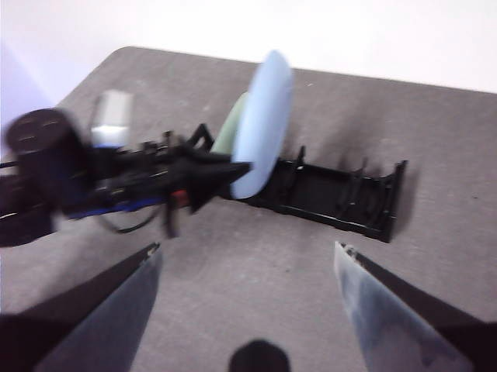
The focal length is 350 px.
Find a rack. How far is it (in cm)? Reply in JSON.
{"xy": [342, 194], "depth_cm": 63.6}
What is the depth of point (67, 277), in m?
0.636
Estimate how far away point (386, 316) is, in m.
0.096
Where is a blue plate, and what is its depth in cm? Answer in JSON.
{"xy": [263, 125], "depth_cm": 42.5}
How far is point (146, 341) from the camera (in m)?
0.546
